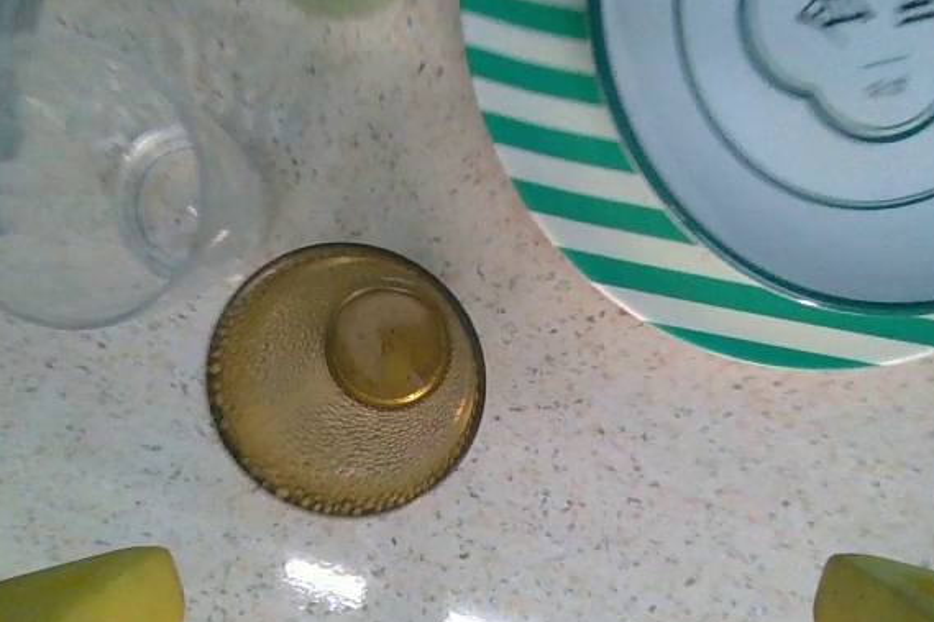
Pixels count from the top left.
If the robot's rightward approach in the camera view was meant to end in line with the pale translucent tumbler at pixel (94,189), which error did it make, stopped short or overshot? overshot
Is the pale translucent tumbler at pixel (94,189) in the direction the gripper goes when it moves left in the camera image? yes
